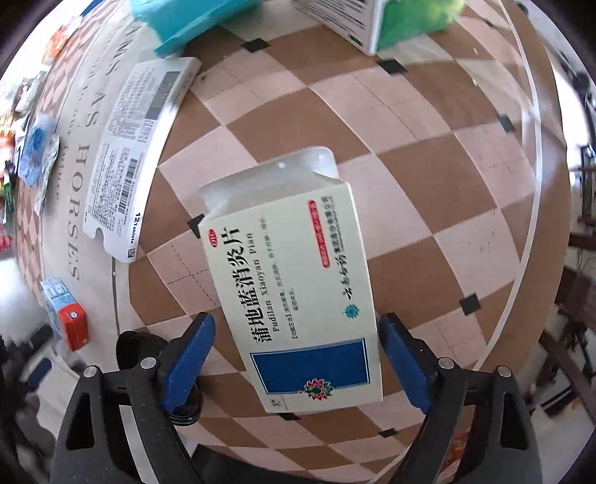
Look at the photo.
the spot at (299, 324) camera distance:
7.7 cm
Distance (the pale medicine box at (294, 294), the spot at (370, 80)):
10.1 cm
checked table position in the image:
(428, 179)
